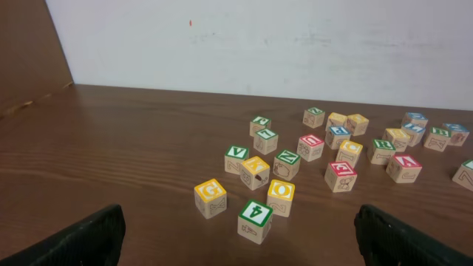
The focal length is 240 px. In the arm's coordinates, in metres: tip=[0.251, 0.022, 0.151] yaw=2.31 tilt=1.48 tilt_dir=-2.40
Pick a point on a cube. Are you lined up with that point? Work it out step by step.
Cube: at (341, 174)
Going straight down, the gripper lands: below the image
Offset right in the image ≈ 0.142 m
Offset up in the image ≈ 0.182 m
Image right, in the arm's axes = (cos(yaw), sin(yaw)) = (cos(2.31), sin(2.31)) = (-0.674, 0.739)
Image up, in the arm's axes = (-sin(yaw), cos(yaw)) = (-0.739, -0.674)
Move = offset right × image right + offset up × image up = 0.142 × (-0.674, 0.739) + 0.182 × (-0.739, -0.674) = (-0.230, -0.018) m
New position = tip + move = (0.251, 0.022) + (-0.230, -0.018) = (0.021, 0.004) m
Distance to move = √((-0.230)² + (-0.018)²) = 0.231 m
Lined up (within 0.02 m)? 0.231 ≥ 0.02, so no
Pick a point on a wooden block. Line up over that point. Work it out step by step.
Wooden block: at (281, 189)
Going straight down, the gripper lands: below the image
Offset right in the image ≈ 0.057 m
Offset up in the image ≈ 0.152 m
Image right, in the arm's axes = (cos(yaw), sin(yaw)) = (cos(2.31), sin(2.31)) = (-0.674, 0.739)
Image up, in the arm's axes = (-sin(yaw), cos(yaw)) = (-0.739, -0.674)
Move = offset right × image right + offset up × image up = 0.057 × (-0.674, 0.739) + 0.152 × (-0.739, -0.674) = (-0.151, -0.060) m
New position = tip + move = (0.251, 0.022) + (-0.151, -0.060) = (0.100, -0.038) m
Distance to move = √((-0.151)² + (-0.060)²) = 0.162 m
Lined up before moving (within 0.02 m)? 0.162 ≥ 0.02, so no
